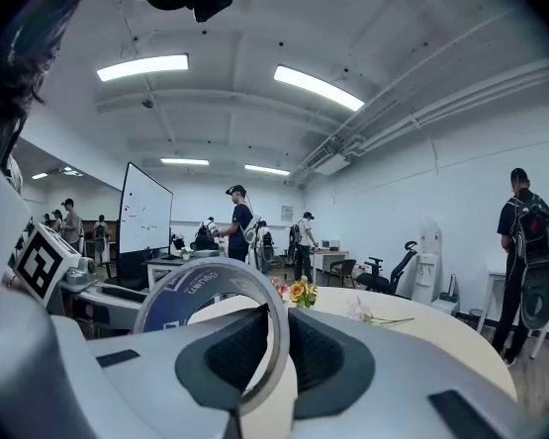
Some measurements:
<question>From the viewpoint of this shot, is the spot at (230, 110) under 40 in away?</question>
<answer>No</answer>
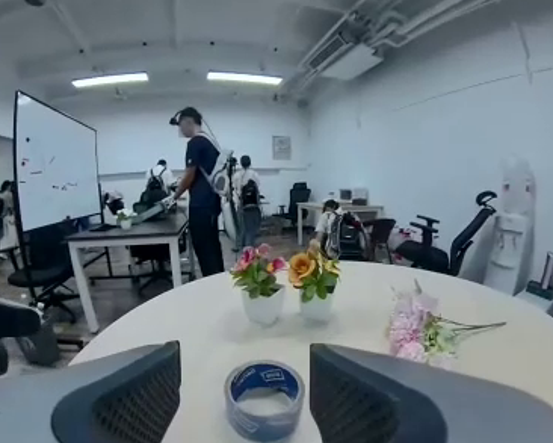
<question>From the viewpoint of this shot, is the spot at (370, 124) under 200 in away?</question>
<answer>Yes</answer>
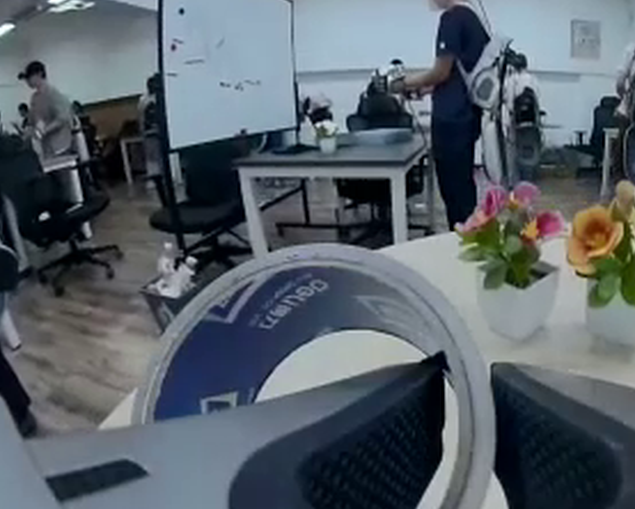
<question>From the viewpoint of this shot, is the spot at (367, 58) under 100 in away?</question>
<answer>No</answer>
